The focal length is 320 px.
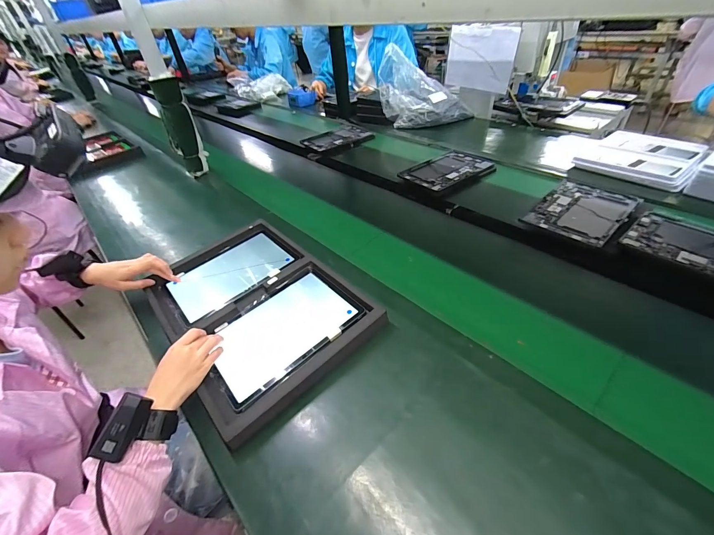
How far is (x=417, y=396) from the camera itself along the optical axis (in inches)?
18.47

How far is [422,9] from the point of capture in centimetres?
31.5

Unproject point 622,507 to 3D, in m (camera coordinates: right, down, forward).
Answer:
(0.288, 0.260, 0.345)

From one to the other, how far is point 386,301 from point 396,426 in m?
0.22

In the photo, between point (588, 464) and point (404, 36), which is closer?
point (588, 464)

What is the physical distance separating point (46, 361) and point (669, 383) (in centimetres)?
86.3

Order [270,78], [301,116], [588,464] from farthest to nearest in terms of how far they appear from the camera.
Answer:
[270,78], [301,116], [588,464]

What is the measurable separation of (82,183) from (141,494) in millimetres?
1131

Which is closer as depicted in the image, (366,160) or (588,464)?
(588,464)

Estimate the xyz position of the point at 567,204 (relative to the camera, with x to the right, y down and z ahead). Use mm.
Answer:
(501, -150, 759)

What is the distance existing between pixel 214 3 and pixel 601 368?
0.86 meters

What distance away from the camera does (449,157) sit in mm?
1032

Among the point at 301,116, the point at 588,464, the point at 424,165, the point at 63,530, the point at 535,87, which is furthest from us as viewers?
the point at 301,116

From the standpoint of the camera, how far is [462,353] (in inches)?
19.63

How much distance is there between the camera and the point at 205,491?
1.915ft

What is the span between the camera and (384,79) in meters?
1.37

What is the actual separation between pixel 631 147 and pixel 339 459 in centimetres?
121.8

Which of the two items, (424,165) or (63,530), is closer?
(63,530)

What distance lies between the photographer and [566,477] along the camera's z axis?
0.37 metres

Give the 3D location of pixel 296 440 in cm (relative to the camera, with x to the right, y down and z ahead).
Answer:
(-8.3, 23.8, 43.9)

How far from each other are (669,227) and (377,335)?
66.2 centimetres

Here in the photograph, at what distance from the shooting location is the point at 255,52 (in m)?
2.34

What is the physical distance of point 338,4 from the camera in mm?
382
